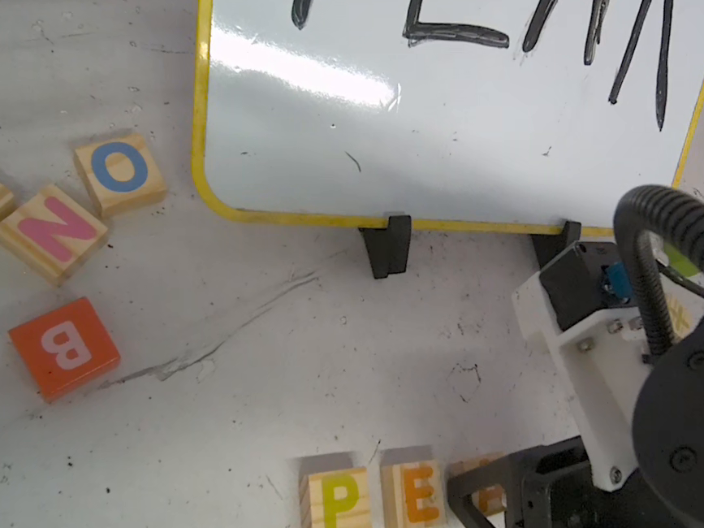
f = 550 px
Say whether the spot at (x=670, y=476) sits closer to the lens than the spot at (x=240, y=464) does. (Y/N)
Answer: Y
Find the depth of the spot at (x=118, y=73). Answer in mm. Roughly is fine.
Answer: ~300mm
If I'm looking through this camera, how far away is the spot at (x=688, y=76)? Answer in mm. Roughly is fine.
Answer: ~368mm
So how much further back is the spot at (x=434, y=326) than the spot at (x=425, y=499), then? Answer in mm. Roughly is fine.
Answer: ~56mm
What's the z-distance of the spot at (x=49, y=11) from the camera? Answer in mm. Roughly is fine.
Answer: ~296mm
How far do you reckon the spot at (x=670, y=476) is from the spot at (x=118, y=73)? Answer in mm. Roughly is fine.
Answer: ~298mm
